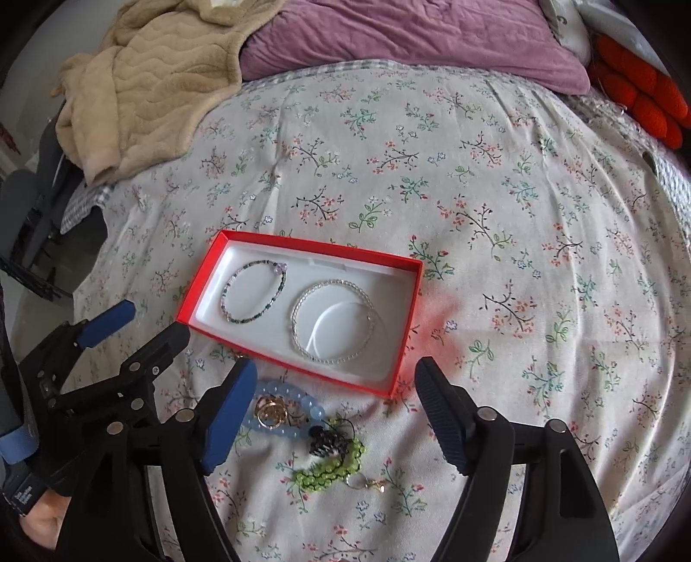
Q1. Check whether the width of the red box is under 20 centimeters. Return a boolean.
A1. True

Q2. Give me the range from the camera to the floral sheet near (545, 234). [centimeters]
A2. Around 20.5 centimeters.

